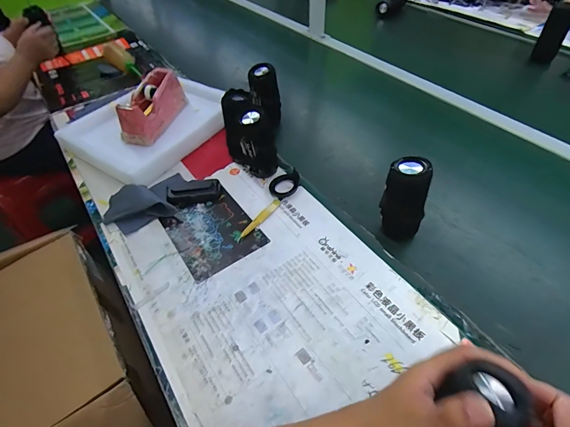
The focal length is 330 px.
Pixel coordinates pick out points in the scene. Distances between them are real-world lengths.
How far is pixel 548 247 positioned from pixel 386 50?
104.7 centimetres

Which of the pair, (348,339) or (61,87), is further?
(61,87)

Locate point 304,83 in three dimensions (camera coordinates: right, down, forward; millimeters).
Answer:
(90, -597, 1520)

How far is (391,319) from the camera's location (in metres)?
0.491

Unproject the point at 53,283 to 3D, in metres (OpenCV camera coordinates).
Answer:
(-0.515, 0.155, 0.737)

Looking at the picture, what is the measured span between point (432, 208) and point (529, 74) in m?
0.848

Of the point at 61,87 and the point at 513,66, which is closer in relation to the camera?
the point at 61,87

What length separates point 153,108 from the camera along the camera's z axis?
77.5 centimetres

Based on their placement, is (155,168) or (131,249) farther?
(155,168)

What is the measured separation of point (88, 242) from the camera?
70.3cm

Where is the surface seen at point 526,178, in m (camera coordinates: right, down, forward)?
(0.604, -0.088, 0.827)

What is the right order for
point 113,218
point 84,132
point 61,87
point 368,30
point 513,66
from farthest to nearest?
point 368,30 → point 513,66 → point 61,87 → point 84,132 → point 113,218

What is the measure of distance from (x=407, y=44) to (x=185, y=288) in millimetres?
1434

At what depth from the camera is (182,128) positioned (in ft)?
2.861

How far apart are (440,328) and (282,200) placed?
350mm

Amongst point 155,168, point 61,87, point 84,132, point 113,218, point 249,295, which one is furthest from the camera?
point 61,87

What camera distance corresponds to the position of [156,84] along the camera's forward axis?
81.8 centimetres

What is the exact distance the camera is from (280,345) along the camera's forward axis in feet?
1.556

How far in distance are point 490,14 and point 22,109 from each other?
5.835ft

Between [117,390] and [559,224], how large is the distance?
100.2cm

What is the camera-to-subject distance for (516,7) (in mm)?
1330

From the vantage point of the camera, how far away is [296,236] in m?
0.601

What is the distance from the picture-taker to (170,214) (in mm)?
639
